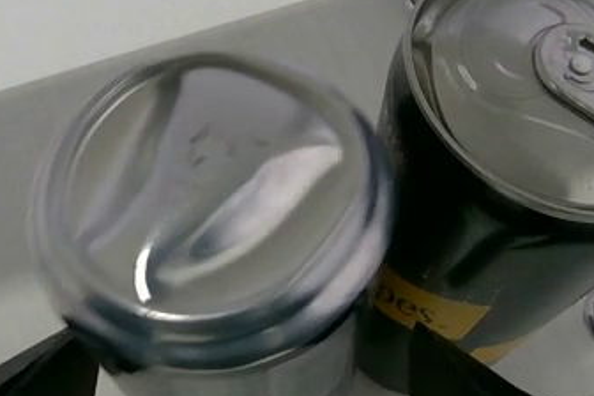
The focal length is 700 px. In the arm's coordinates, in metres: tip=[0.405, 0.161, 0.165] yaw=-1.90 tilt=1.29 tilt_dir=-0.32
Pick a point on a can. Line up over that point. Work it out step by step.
Can: pixel (568, 103)
Spot straight below the gripper: (249, 346)
Error right in the picture ~ 0.055 m
Error up in the picture ~ 0.025 m
Picture right, in the arm's axes = (cos(yaw), sin(yaw)) = (cos(-1.90), sin(-1.90)) = (-0.323, -0.946)
Picture up, in the arm's axes = (-sin(yaw), cos(yaw)) = (0.946, -0.323)
Move = error right * picture right + error up * picture up = 0.055 * (-0.323, -0.946) + 0.025 * (0.946, -0.323) = (0.006, -0.060) m
Goal = tip + move = (0.405, 0.161) + (0.006, -0.060) = (0.411, 0.101) m
Distance to move = sqrt(0.006**2 + (-0.060)**2) = 0.060 m
Lined up already (within 0.02 m)? 0.060 >= 0.02, so no
